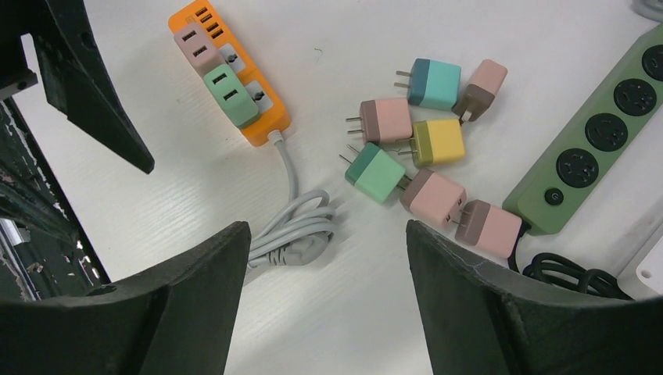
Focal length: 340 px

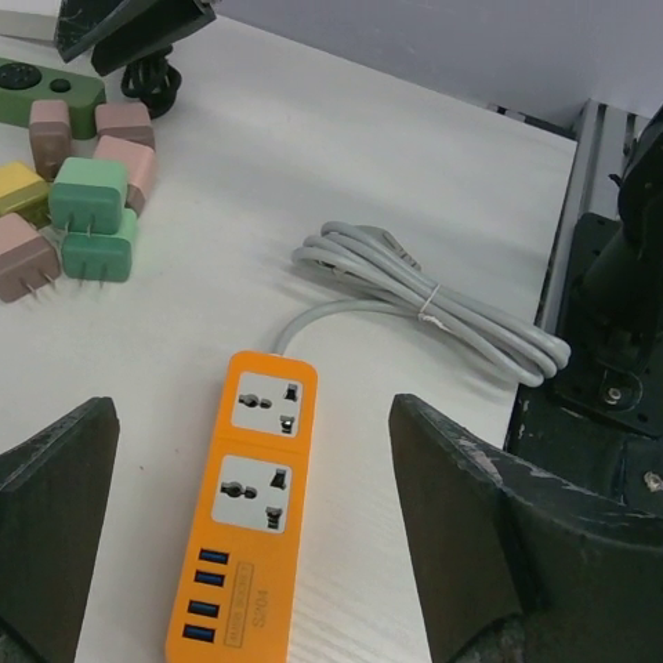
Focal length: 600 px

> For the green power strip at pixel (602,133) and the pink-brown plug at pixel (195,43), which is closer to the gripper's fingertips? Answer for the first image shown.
The pink-brown plug.
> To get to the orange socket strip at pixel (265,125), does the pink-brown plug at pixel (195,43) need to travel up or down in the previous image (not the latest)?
Down.
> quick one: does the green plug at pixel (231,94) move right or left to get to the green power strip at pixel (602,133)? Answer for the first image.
Right.
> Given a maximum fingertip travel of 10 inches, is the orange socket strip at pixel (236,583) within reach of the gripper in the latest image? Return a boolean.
True
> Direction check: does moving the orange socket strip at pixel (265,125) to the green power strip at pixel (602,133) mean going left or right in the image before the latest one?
Right.
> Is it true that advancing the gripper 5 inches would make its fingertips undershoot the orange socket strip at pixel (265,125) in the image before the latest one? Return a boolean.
True
